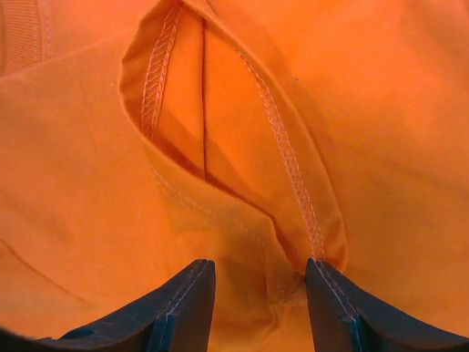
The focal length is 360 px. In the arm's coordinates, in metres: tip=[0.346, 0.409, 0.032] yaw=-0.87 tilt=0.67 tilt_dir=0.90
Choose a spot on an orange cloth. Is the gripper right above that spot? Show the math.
Orange cloth: pixel (255, 136)
Going straight down, the gripper lands at: (258, 252)
Gap right in the picture ≈ -0.002 m
Gap up in the picture ≈ 0.052 m
Picture right, in the arm's axes = (cos(yaw), sin(yaw)) = (cos(-0.87), sin(-0.87)) = (0.645, -0.764)
Picture up, in the arm's axes = (-sin(yaw), cos(yaw)) = (0.764, 0.645)
Move = gap right × picture right + gap up × picture up = -0.002 × (0.645, -0.764) + 0.052 × (0.764, 0.645) = (0.038, 0.035) m
Goal = tip + move = (0.346, 0.409) + (0.038, 0.035) = (0.384, 0.444) m
Length of the move = √(0.038² + 0.035²) = 0.052 m
Lined up (within 0.02 m)? 0.052 ≥ 0.02, so no
